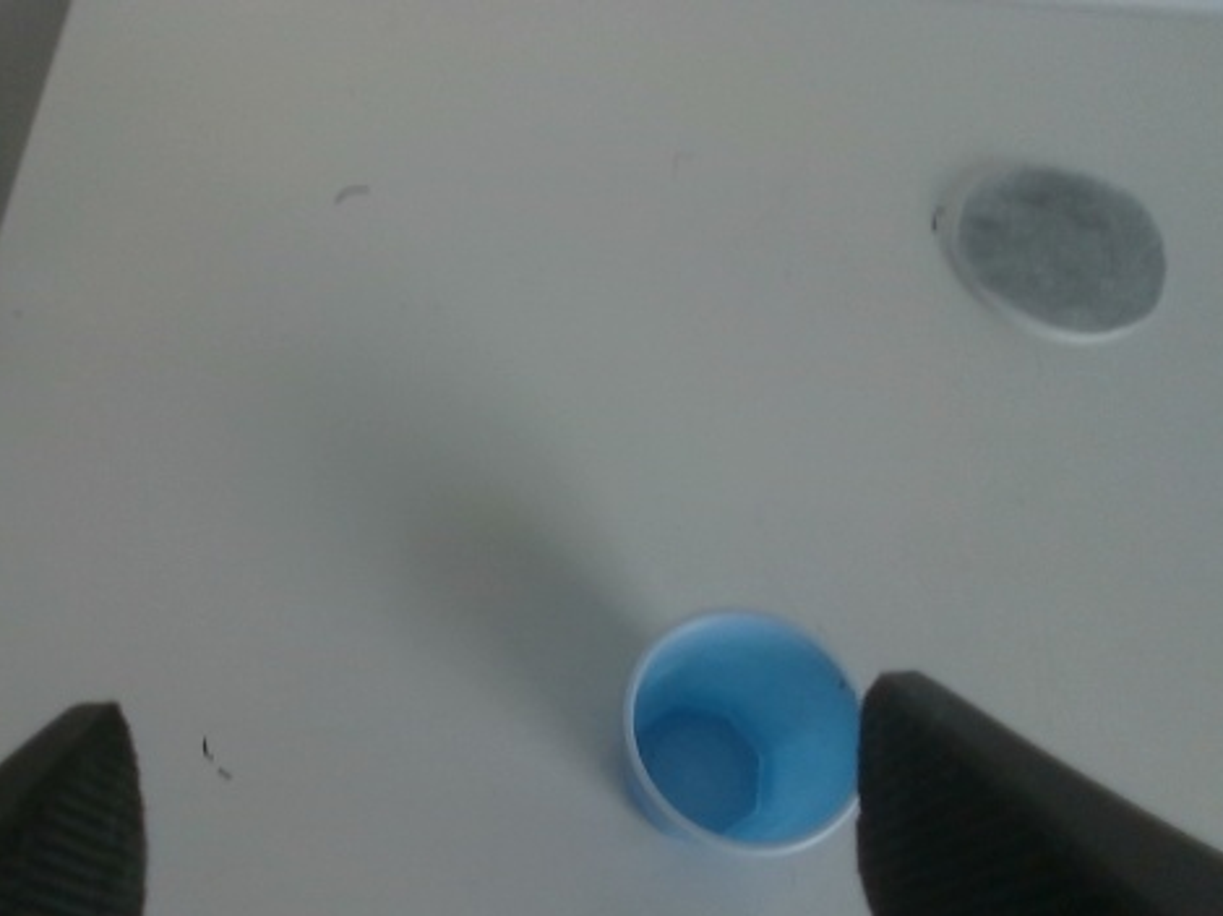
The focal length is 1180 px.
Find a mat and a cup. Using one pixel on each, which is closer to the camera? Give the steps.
Mat: at (1057, 254), depth ≈ 50.2 cm
Cup: at (741, 732), depth ≈ 40.5 cm
Compare the depths: 40.5 < 50.2
Answer: cup
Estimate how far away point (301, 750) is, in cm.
40.7
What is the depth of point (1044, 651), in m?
0.431
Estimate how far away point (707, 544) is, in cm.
44.6
